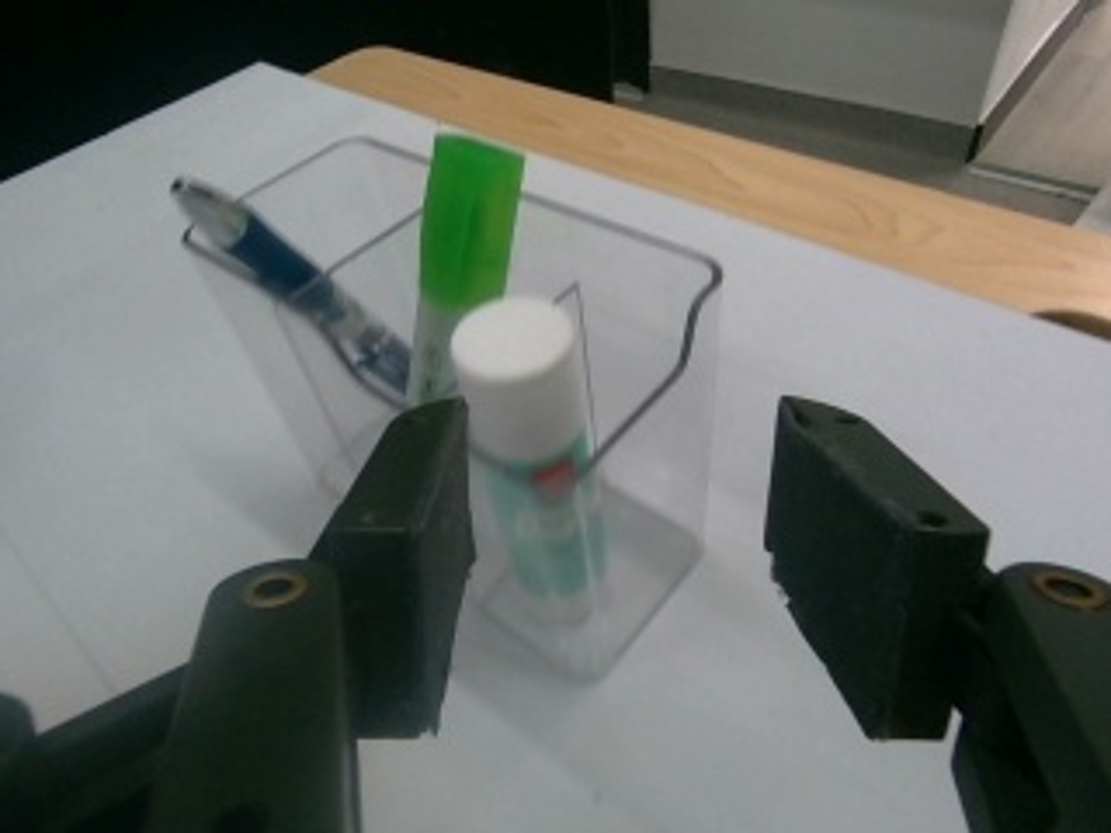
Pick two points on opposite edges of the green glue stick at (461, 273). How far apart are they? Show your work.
True span: about 2.1 cm
Endpoints: (420, 267), (506, 280)
Span in pixels = sqrt((506 - 420)^2 + (280 - 267)^2) = 87 px
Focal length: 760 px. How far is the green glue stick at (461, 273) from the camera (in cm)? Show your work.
Depth = focal length * true span / span in pixels = 760 * 2.1 / 87 = 18.3 cm
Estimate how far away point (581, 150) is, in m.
0.449
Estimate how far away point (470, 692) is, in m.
0.205
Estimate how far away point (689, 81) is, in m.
1.812
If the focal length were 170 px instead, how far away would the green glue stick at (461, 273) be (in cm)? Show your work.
Depth = focal length * true span / span in pixels = 170 * 2.1 / 87 = 4.1 cm
